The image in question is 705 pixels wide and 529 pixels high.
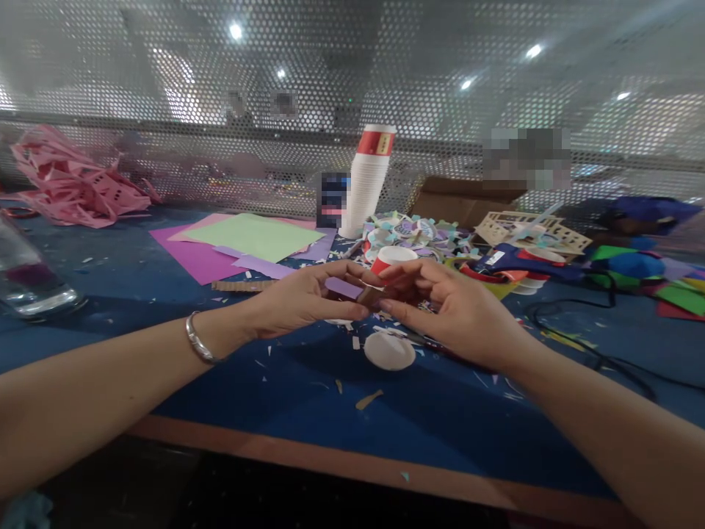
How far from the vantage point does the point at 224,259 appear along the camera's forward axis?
39.6 cm

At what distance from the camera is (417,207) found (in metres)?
0.586

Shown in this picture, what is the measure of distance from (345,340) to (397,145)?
2.045 ft

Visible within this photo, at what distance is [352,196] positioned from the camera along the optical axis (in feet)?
1.613

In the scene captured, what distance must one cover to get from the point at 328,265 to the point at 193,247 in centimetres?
35.2

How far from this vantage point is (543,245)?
50.8 centimetres

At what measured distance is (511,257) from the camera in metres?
0.372

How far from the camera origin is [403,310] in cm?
21.1

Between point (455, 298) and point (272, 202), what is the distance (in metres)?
0.698

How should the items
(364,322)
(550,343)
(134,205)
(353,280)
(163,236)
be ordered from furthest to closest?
1. (134,205)
2. (163,236)
3. (550,343)
4. (364,322)
5. (353,280)

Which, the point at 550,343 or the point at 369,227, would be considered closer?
the point at 550,343

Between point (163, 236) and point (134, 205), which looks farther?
point (134, 205)

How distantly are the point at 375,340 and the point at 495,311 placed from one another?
13.9cm

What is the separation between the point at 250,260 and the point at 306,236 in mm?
171

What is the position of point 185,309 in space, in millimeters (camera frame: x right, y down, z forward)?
(-226, 81, 283)

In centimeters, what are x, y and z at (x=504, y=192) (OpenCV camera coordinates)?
(32.4, -20.9, 55.6)

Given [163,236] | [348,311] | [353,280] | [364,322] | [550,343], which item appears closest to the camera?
[348,311]

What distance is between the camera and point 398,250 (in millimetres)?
356

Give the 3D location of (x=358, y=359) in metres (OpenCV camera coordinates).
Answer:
(0.006, 0.141, 0.261)

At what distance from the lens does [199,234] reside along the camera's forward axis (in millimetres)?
468

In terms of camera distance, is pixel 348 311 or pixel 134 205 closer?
pixel 348 311

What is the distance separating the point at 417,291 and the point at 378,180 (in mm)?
343

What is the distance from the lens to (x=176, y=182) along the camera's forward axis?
781 mm
